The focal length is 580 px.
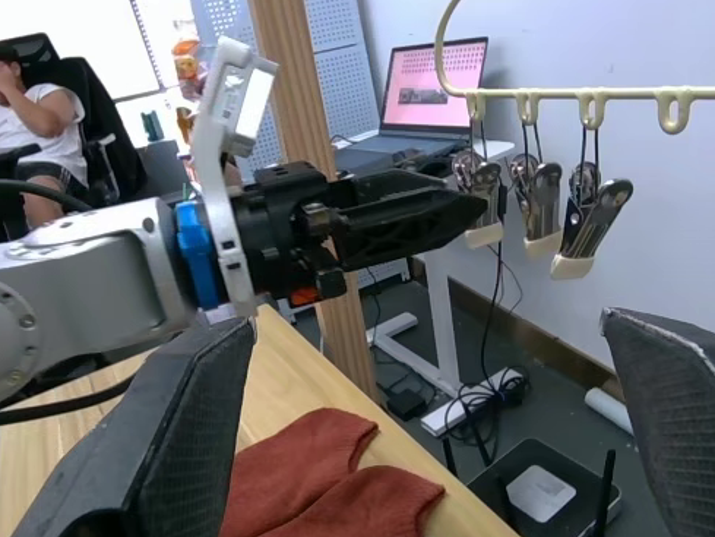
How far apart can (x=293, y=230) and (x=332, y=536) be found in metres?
0.222

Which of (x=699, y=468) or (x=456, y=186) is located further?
(x=456, y=186)

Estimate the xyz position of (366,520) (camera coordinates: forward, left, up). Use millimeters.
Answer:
(375, -6, -166)

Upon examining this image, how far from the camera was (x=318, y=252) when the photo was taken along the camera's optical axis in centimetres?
25.7

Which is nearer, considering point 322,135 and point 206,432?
point 206,432

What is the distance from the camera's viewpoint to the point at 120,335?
0.241 meters

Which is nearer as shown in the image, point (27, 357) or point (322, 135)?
point (27, 357)

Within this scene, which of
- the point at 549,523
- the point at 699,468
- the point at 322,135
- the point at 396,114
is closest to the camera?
the point at 699,468

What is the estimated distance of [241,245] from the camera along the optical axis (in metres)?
0.247

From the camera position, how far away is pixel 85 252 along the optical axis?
22.5 centimetres

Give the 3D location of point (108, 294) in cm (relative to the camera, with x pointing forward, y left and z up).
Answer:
(23.4, 10.0, -1.1)

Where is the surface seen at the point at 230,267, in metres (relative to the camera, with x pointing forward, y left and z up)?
(0.244, 0.053, 0.000)

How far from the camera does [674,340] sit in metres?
0.081

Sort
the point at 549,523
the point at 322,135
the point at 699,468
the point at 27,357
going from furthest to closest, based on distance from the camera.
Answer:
1. the point at 549,523
2. the point at 322,135
3. the point at 27,357
4. the point at 699,468

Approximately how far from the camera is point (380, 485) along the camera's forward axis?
40.2 centimetres

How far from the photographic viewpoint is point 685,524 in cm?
7.5

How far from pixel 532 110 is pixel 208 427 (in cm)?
22.8

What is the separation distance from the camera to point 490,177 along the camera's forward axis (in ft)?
0.886

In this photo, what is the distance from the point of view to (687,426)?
0.247 feet

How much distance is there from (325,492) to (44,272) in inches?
10.61

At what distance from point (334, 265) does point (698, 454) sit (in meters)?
0.195

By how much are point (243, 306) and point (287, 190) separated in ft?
0.178

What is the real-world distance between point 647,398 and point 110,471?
0.253 ft
